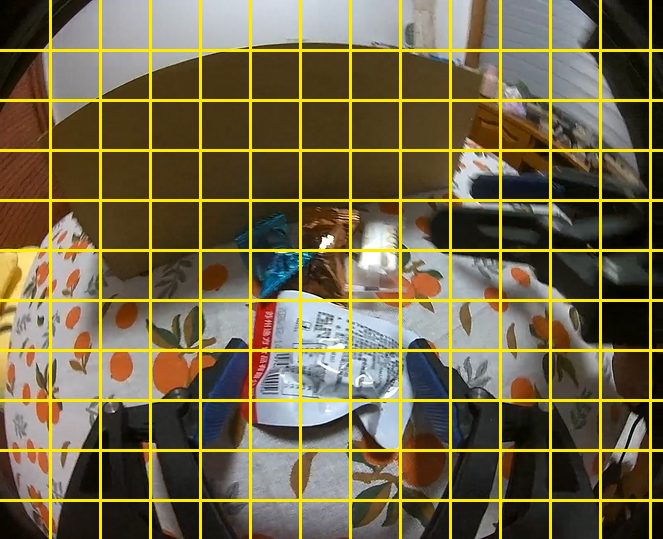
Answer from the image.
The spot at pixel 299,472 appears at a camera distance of 8 cm.
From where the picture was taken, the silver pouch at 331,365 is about 9 cm away.
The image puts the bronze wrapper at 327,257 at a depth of 13 cm.
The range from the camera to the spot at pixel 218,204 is 13 cm.
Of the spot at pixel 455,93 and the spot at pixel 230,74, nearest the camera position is the spot at pixel 230,74.
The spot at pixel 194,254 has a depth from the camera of 15 cm.
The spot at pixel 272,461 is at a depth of 8 cm.
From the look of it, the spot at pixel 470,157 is 28 cm from the camera.
